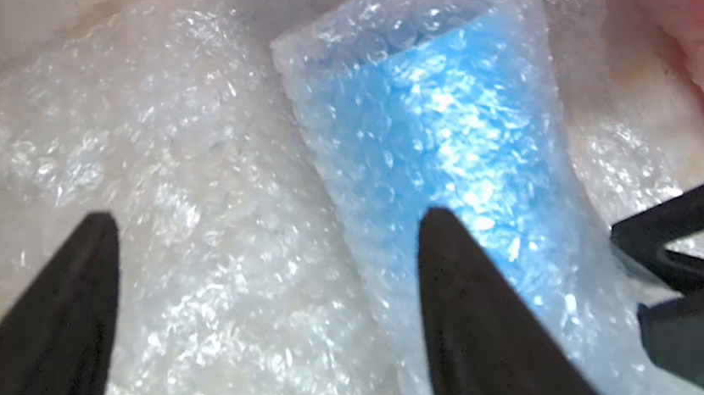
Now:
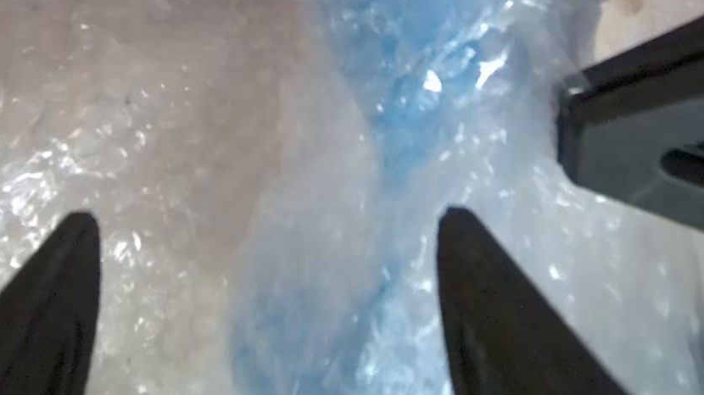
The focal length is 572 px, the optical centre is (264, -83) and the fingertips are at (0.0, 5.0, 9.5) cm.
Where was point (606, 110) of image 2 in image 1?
[669, 312]
